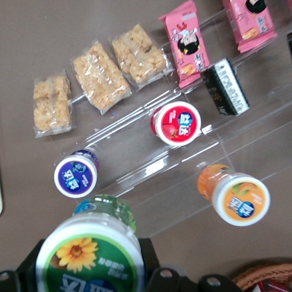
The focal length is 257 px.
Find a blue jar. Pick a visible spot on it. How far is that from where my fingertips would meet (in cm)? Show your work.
Where the fingertips would meet: at (96, 248), depth: about 15.5 cm
Blue jar: at (76, 175), depth: about 32.9 cm
Ahead = object depth - fingertip depth = 32.9 - 15.5 = 17.4 cm
Right of the fingertips: about -3.7 cm
Down from the fingertips: about -3.4 cm
Total distance = sqrt(ahead^2 + right^2 + down^2) = sqrt(17.4^2 + (-3.7)^2 + (-3.4)^2) = 18.1 cm
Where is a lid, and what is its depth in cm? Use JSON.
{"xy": [89, 266], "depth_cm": 11.9}
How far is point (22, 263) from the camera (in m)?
0.119
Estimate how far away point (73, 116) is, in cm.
48.6
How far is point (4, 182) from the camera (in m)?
0.515
